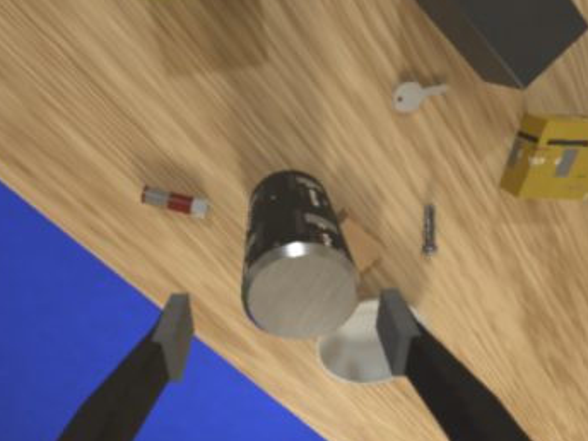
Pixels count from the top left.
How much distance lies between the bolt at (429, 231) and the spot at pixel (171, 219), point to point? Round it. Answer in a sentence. As the crow flies, the bolt at (429, 231) to the spot at pixel (171, 219) is 9 inches.
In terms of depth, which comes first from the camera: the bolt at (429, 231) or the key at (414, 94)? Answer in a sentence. Of the bolt at (429, 231) and the key at (414, 94), nearest the camera position is the key.
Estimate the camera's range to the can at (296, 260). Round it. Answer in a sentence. The z-distance from the camera to the can at (296, 260) is 7 inches.
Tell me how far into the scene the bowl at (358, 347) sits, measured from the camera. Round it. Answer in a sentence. In this image, the depth of the bowl at (358, 347) is roughly 15 inches.
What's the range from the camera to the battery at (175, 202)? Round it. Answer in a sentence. The distance from the camera to the battery at (175, 202) is 11 inches.
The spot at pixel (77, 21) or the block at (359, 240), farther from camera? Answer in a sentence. In terms of distance to the camera, between the spot at pixel (77, 21) and the block at (359, 240) the larger belongs to the block at (359, 240).
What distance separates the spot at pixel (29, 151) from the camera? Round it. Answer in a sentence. In camera coordinates, the spot at pixel (29, 151) has a depth of 10 inches.
